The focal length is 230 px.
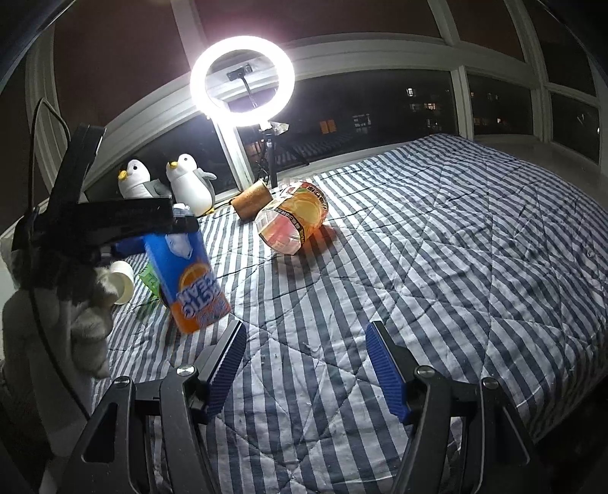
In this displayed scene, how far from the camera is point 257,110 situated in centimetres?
52.1

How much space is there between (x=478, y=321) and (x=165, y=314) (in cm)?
43.0

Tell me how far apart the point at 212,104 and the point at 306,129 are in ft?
1.071

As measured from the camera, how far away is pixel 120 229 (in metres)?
0.118

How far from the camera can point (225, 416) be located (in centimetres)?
18.2

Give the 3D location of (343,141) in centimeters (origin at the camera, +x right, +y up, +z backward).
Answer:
(13.7, 42.6, -73.6)

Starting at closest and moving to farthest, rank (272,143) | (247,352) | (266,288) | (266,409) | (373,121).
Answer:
(266,409), (247,352), (266,288), (272,143), (373,121)

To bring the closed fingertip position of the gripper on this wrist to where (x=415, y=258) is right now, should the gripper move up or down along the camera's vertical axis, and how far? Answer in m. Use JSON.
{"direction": "up", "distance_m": 0.041}

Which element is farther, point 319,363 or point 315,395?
point 319,363

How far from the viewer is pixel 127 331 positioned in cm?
32.1

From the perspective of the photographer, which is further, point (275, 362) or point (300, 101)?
point (300, 101)

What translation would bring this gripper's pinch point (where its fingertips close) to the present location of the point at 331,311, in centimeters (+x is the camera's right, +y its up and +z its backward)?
(2.9, -1.8, -12.7)

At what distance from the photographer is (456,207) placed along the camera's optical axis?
0.337 m

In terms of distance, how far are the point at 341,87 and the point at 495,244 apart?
68.7cm

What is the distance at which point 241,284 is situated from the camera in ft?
1.116

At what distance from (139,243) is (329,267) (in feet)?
0.778

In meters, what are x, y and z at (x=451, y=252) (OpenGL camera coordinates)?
(0.194, 0.013, -0.265)

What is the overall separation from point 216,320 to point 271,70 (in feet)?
2.207

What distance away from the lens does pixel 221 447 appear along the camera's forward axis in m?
0.156

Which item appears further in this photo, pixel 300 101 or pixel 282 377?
pixel 300 101

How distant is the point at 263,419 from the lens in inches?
6.83

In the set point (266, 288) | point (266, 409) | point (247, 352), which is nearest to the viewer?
point (266, 409)

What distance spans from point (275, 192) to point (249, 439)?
56.5 centimetres

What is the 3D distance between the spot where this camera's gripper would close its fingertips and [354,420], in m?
0.105

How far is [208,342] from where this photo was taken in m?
0.261

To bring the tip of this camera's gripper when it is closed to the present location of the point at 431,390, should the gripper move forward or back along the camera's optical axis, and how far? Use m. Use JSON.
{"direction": "back", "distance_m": 0.067}

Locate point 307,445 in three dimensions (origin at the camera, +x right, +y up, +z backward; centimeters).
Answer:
(0.2, -15.0, -15.0)
